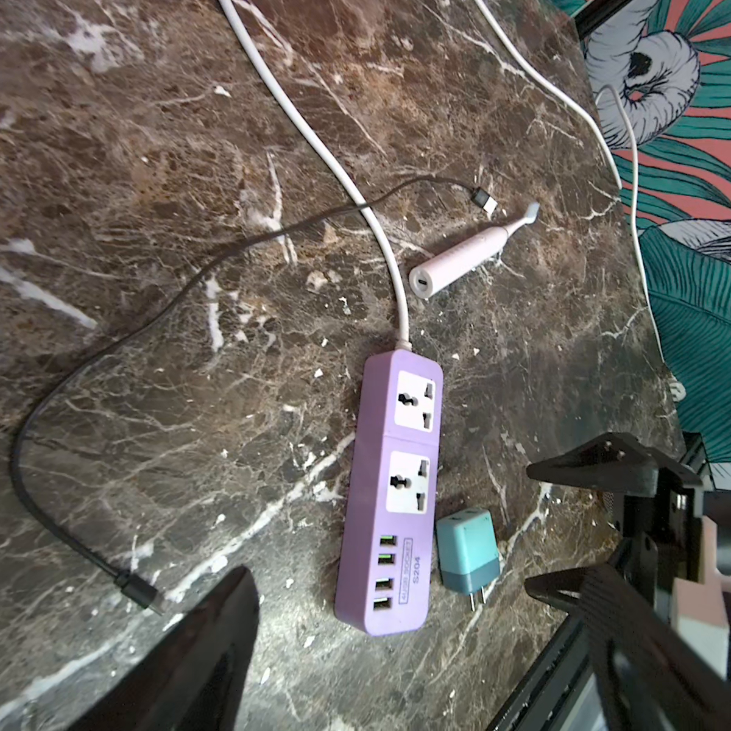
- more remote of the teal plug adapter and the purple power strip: the teal plug adapter
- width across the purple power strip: 0.055 metres
